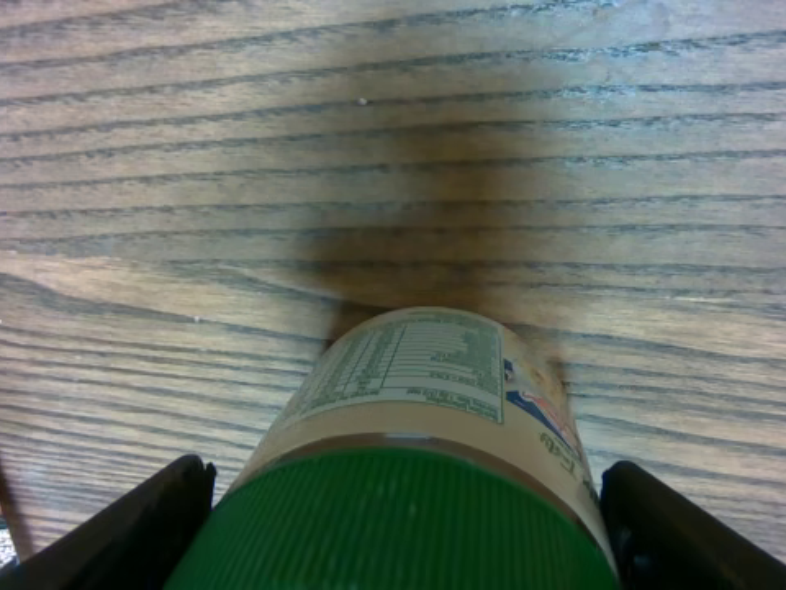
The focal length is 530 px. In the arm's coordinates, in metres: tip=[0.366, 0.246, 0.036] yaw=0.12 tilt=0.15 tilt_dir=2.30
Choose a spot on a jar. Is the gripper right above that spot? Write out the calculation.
Jar: at (413, 490)
Going straight down, the gripper lands at: (435, 380)
Gap right in the picture ~ 0.001 m
Gap up in the picture ~ 0.019 m (measured parallel to the ground, though from here the point appears below the landing spot)
Picture right, in the arm's axes = (cos(yaw), sin(yaw)) = (cos(0.12), sin(0.12)) = (0.993, 0.120)
Picture up, in the arm's axes = (-sin(yaw), cos(yaw)) = (-0.120, 0.993)
Move = gap right * picture right + gap up * picture up = 0.001 * (0.993, 0.120) + 0.019 * (-0.120, 0.993) = (-0.001, 0.019) m
Goal = tip + move = (0.366, 0.246) + (-0.001, 0.019) = (0.365, 0.265) m
Distance to move = sqrt((-0.001)**2 + 0.019**2) = 0.019 m
Lined up (within 0.02 m)? 0.019 < 0.02, so yes
